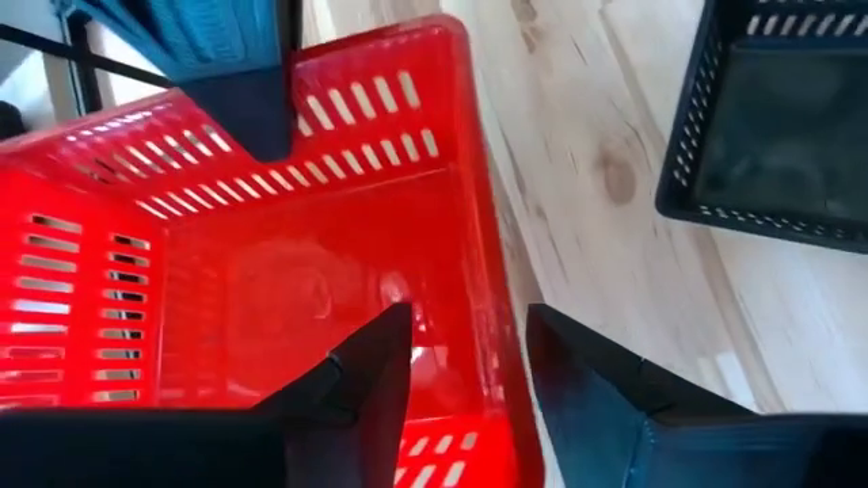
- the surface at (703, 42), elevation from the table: 2.1 inches.
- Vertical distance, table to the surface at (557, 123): 0.0 inches.
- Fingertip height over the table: 7.0 inches.
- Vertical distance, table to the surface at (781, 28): 0.6 inches.
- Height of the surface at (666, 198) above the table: 2.0 inches.
